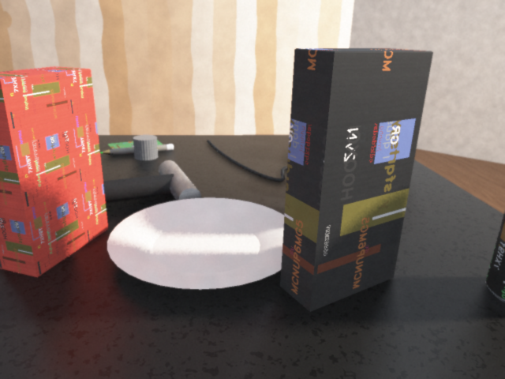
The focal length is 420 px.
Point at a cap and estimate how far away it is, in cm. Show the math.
Pixel: (145, 147)
Edge pixels: (133, 147), (157, 147)
Apparent size = 157 - 133 = 24 px
Real size ~ 3.5 cm
Distance from the camera = focal length * real size / apparent size = 420 * 3.5 / 24 = 61.2 cm
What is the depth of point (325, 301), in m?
0.312
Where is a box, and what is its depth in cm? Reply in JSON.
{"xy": [48, 167], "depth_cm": 33.4}
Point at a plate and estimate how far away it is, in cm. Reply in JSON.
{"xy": [200, 243], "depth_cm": 39.2}
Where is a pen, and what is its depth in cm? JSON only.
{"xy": [132, 150], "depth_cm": 66.8}
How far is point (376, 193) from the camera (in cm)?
30.4
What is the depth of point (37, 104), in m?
0.315
